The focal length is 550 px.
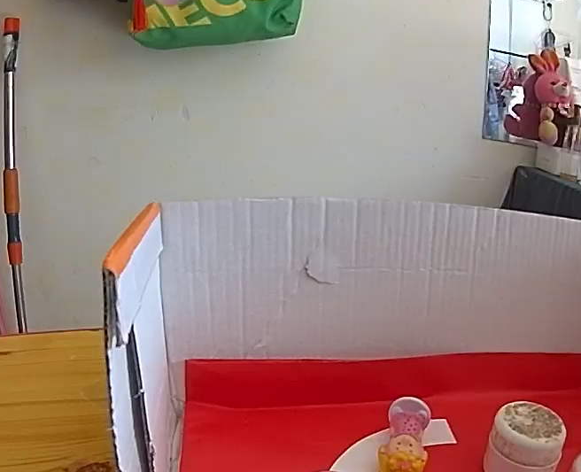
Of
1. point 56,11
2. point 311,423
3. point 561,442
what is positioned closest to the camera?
point 561,442

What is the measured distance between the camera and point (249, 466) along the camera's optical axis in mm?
203

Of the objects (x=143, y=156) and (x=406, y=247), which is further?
(x=143, y=156)

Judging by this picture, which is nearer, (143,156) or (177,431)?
(177,431)

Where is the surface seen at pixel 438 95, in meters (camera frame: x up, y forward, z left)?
(0.307, 1.089, -0.302)

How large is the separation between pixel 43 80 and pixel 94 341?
841 millimetres

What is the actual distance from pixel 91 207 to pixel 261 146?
1.174 feet

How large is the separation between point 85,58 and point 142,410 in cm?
98.5

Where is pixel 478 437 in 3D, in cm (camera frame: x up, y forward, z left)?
(-8.8, 22.8, -8.8)

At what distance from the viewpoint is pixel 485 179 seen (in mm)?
1143

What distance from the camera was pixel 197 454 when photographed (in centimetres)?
20.9

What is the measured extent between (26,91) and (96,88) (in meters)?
0.144

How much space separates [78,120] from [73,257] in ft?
0.937

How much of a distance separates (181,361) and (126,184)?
88.2 centimetres

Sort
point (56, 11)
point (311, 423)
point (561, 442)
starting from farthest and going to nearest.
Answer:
point (56, 11)
point (311, 423)
point (561, 442)

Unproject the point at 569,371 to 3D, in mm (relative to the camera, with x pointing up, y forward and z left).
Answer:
(-63, 259, -151)

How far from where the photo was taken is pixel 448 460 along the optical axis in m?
0.213

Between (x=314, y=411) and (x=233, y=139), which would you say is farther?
(x=233, y=139)

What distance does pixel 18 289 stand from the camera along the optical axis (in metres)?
0.992

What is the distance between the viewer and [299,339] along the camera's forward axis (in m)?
0.244

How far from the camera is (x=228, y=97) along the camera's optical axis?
41.09 inches

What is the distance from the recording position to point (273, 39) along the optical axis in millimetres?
949

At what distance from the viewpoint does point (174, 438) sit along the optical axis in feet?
0.715
